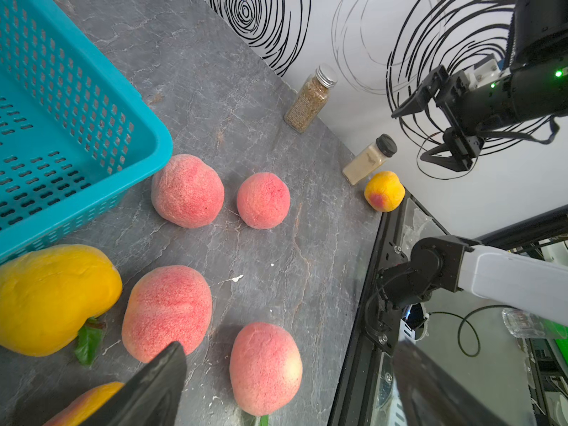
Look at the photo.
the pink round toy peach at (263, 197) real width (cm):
7.0
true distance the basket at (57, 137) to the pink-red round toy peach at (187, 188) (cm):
15.9
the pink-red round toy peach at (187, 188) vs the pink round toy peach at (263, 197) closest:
pink-red round toy peach
